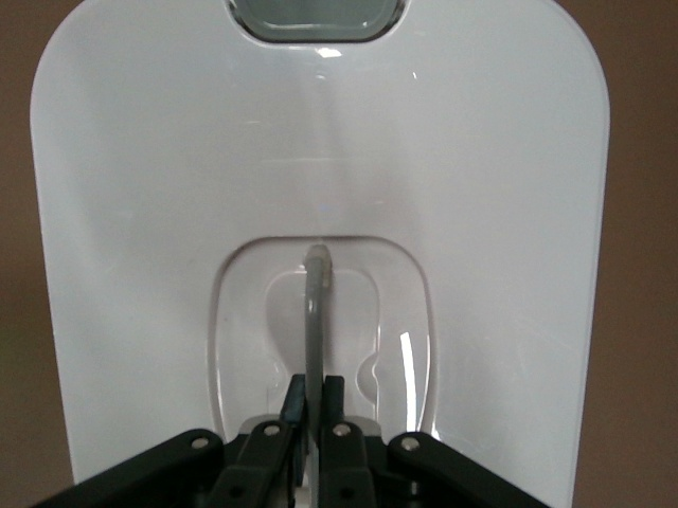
1. Estimate the camera's range to the spot at column 384, row 475.
roughly 10.7 centimetres
2. Estimate the camera's range to the spot at column 227, row 364.
roughly 17.4 centimetres
3. Estimate the camera's range to the spot at column 130, row 311.
roughly 17.1 centimetres
4. Estimate the camera's range to the spot at column 496, row 28.
roughly 14.6 centimetres
5. Estimate the camera's range to the spot at column 373, row 33.
roughly 14.8 centimetres
6. Estimate the camera's range to the spot at column 192, row 105.
roughly 15.5 centimetres
7. Please tell me the depth of the spot at column 148, row 164 as seen from the camera.
roughly 16.0 centimetres
